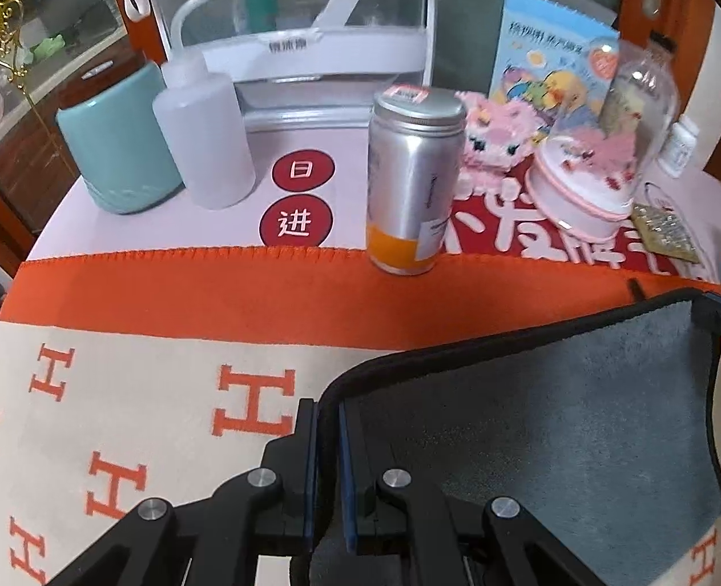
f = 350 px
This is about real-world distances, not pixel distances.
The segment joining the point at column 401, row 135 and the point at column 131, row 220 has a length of 25.3 cm.
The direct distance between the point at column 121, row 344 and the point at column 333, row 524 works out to 18.2 cm.
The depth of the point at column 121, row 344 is 20.0 cm.
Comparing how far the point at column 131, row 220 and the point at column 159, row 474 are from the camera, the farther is the point at column 131, row 220.
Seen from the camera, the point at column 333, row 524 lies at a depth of 13.5 cm.
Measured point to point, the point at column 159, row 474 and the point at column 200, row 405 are 4.9 cm apart.
